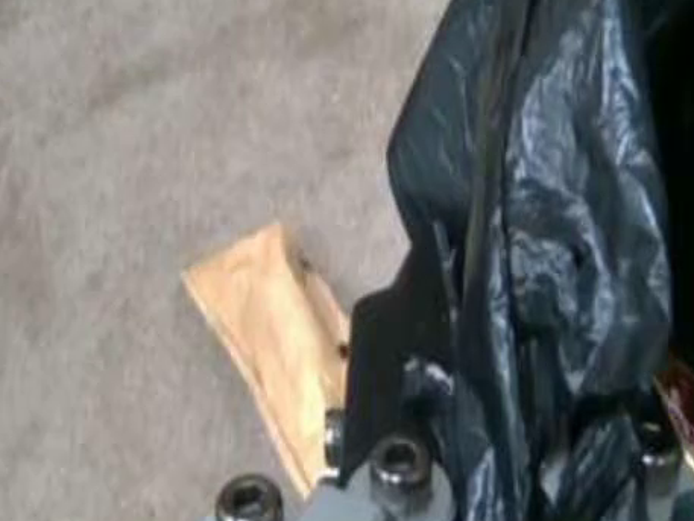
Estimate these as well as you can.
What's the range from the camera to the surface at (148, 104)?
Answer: 59.0 centimetres
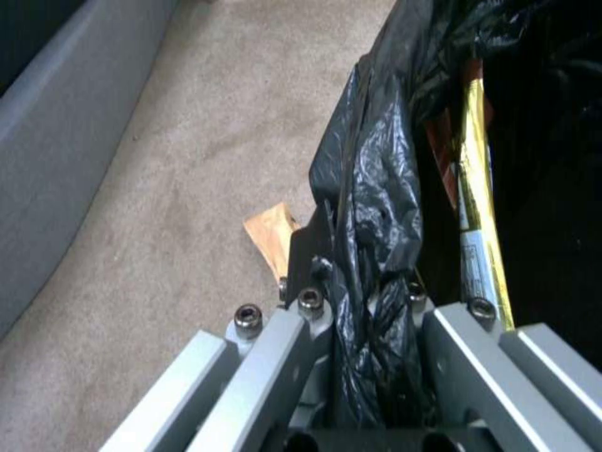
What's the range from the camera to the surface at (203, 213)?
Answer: 54.8 centimetres
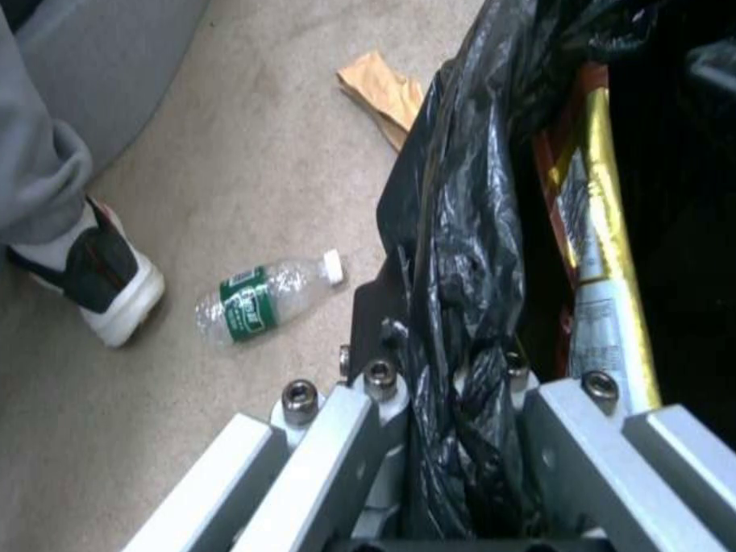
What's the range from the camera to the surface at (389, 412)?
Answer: 10.1 centimetres
